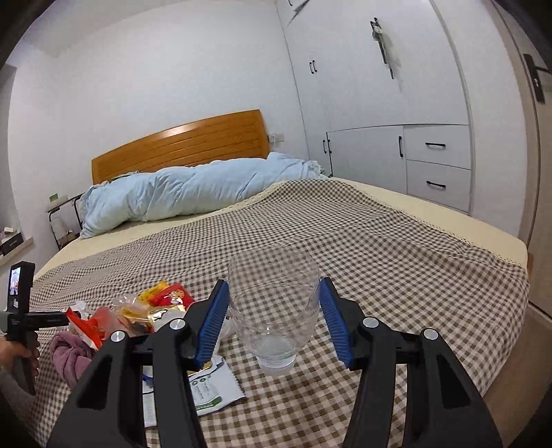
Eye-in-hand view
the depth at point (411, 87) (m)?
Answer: 0.734
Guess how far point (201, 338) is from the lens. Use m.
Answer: 0.069
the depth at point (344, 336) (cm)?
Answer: 7.1
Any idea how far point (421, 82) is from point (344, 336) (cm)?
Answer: 118.1
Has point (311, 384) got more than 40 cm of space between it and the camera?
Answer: No
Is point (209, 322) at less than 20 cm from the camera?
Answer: Yes
